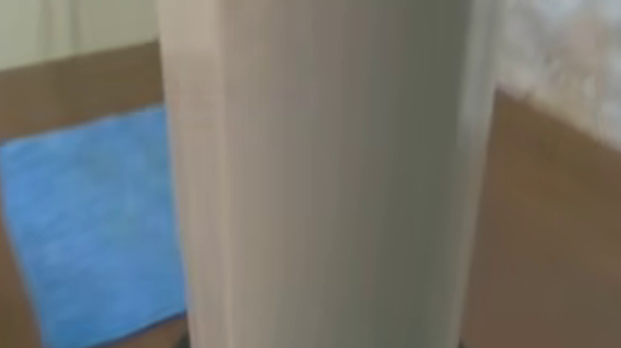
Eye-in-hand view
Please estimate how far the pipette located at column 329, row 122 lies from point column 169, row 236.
Around 48.3 centimeters.
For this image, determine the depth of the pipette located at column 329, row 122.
Roughly 5.3 centimeters from the viewpoint.
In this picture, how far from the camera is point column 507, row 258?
The depth is 49.0 centimeters.
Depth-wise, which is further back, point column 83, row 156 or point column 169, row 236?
Probably point column 83, row 156.
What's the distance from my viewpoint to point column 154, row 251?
Depth: 50.7 centimeters.
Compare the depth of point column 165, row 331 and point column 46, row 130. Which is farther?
The farther one is point column 46, row 130.
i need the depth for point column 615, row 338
42.4 centimeters from the camera.
